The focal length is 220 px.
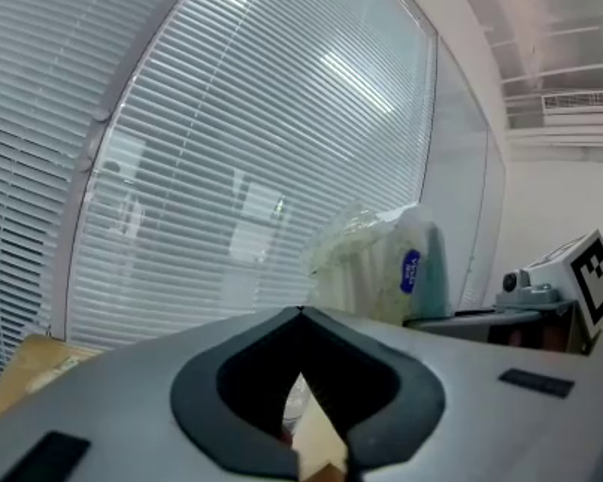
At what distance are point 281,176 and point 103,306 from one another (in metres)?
0.49

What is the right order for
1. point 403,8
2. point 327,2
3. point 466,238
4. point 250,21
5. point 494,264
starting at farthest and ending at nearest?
point 494,264 > point 466,238 > point 403,8 > point 327,2 > point 250,21

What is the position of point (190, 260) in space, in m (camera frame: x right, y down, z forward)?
(-0.236, 0.046, 0.457)

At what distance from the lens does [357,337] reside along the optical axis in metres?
0.09

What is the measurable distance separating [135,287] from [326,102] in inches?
25.93

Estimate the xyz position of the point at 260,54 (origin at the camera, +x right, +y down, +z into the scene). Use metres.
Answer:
(-0.103, -0.450, 0.428)

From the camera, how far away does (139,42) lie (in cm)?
28.2

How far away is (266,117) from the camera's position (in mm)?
477

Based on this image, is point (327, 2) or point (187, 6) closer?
point (187, 6)

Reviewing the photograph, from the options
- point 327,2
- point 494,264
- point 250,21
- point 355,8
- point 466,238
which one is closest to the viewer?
point 250,21

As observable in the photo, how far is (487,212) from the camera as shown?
63.39 inches

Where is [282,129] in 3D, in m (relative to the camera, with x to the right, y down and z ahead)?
(-0.047, -0.274, 0.506)

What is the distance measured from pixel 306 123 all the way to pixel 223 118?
22.2 cm

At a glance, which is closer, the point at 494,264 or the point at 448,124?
the point at 448,124

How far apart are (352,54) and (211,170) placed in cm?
60.0

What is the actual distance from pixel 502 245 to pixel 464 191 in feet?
4.94

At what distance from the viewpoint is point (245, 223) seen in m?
0.51

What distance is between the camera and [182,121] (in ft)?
1.26

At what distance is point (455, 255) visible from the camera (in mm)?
1270

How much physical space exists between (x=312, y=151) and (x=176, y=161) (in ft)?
1.11

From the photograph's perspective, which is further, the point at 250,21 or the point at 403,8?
the point at 403,8

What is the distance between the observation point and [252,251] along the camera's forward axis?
532mm

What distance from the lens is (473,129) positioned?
1225 millimetres
